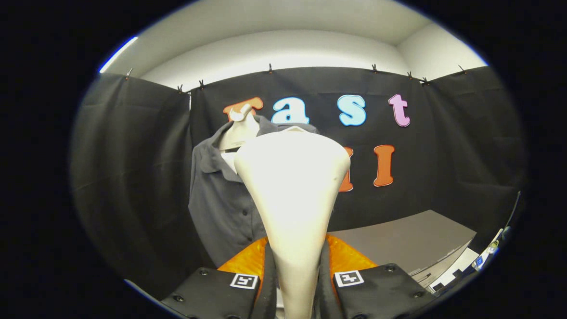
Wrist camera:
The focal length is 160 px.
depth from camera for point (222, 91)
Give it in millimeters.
Depth: 535 mm.
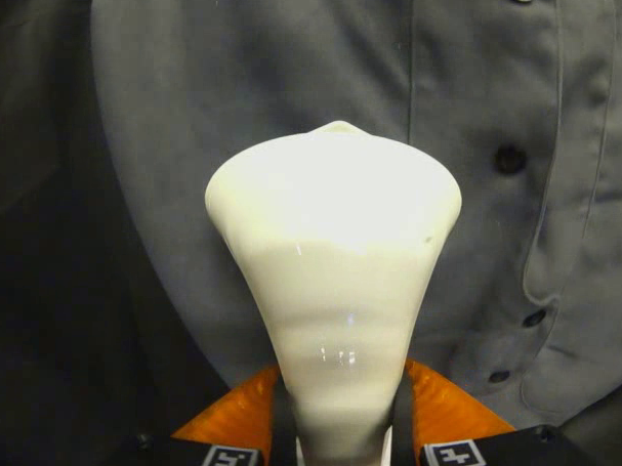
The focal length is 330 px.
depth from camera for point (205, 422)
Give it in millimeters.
Depth: 97 mm.
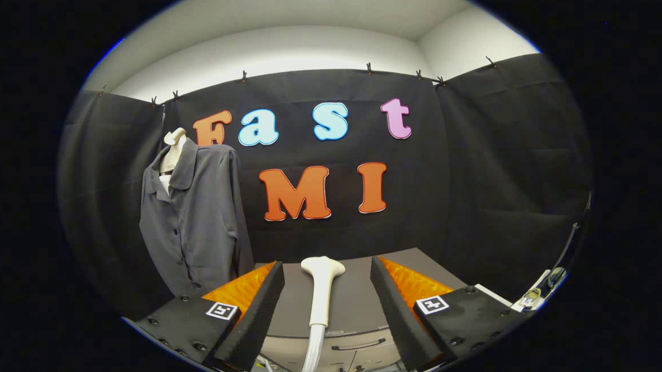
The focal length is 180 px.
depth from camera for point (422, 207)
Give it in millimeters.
Depth: 1187 mm.
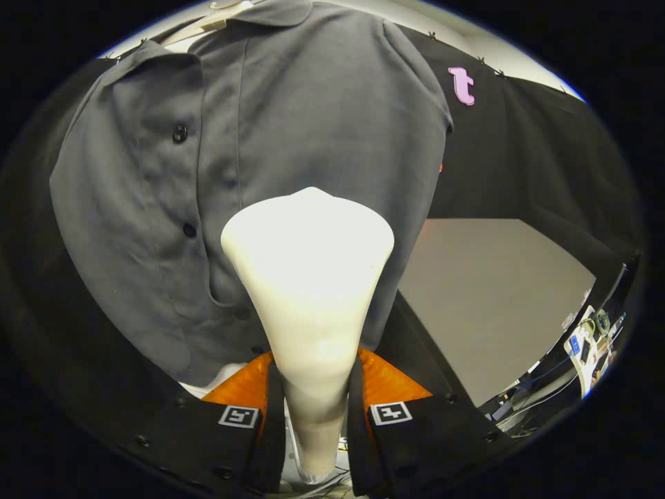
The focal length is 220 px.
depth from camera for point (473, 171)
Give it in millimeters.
Depth: 898 mm.
